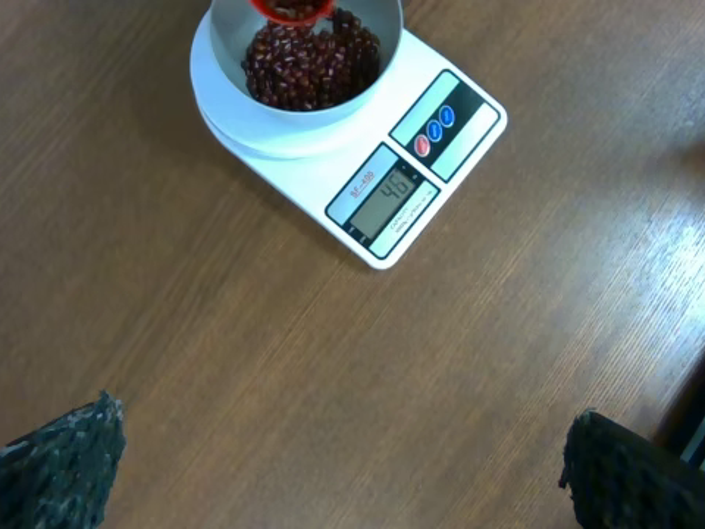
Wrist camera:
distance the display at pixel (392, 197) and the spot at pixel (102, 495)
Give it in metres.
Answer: roughly 0.280 m
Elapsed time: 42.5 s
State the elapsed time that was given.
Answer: The elapsed time is 42.5 seconds.
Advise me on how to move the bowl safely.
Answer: Grip it gently by the rim and keep it level so the contents don't spill.
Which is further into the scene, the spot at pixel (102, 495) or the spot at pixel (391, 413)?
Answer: the spot at pixel (391, 413)
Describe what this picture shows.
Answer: A white digital kitchen scale holding a bowl of dark red beans sits on a brown wood-grain surface, with a red-rimmed container above the bowl and two dark gripper fingers at the lower corners.
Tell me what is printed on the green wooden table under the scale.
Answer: The surface is brown, with no visible printing.
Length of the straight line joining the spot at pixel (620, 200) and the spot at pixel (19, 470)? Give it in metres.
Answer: roughly 0.388 m
